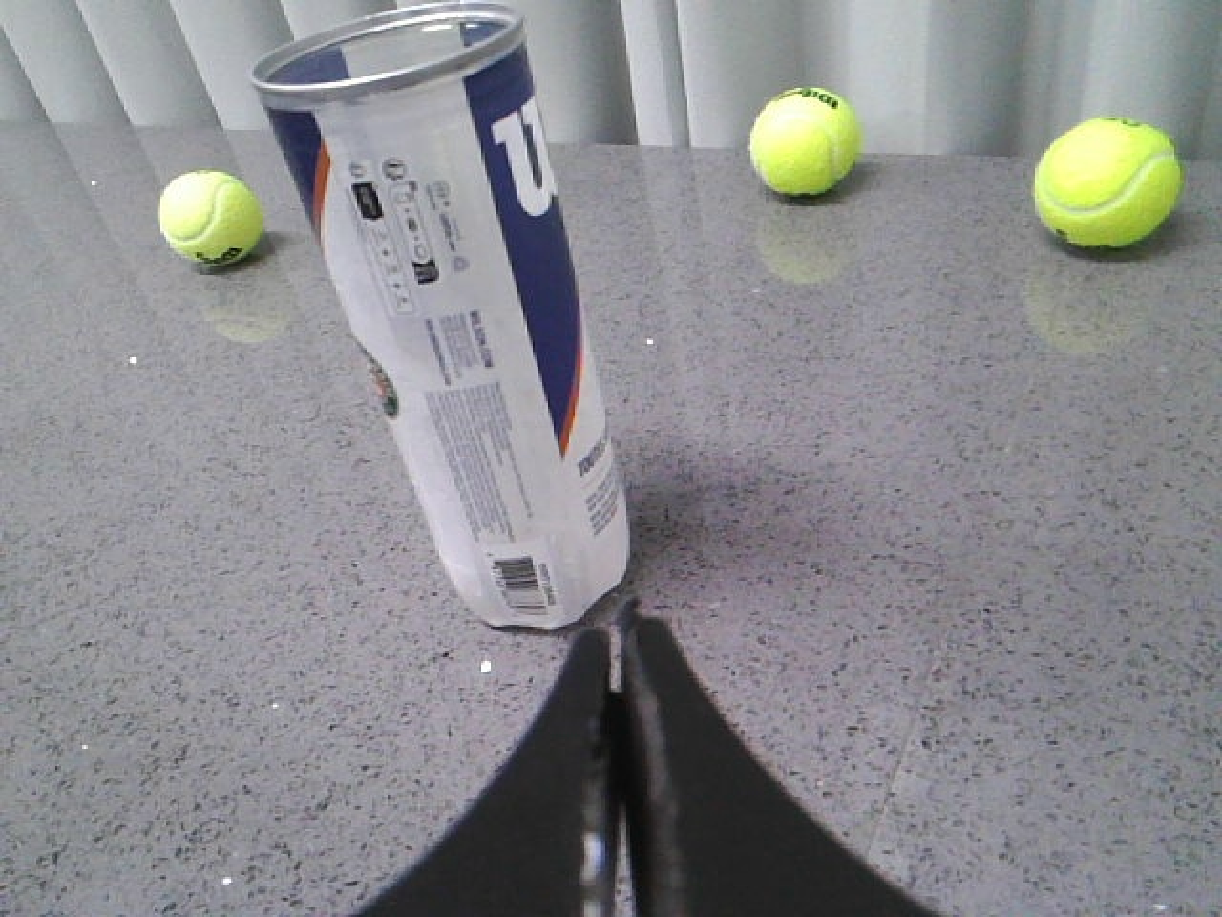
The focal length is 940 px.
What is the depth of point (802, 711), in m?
0.31
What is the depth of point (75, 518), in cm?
46.6
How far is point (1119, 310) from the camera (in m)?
0.46
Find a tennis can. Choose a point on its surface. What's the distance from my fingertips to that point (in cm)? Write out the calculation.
Where the fingertips would meet: at (629, 694), depth ≈ 11.7 cm
Tennis can: at (405, 119), depth ≈ 23.2 cm
Forward = object depth - fingertip depth = 23.2 - 11.7 = 11.5 cm
Right of the fingertips ≈ -5.2 cm
Down from the fingertips ≈ -11.0 cm
Total distance = sqrt(forward^2 + right^2 + down^2) = sqrt(11.5^2 + (-5.2)^2 + (-11.0)^2) = 16.7 cm
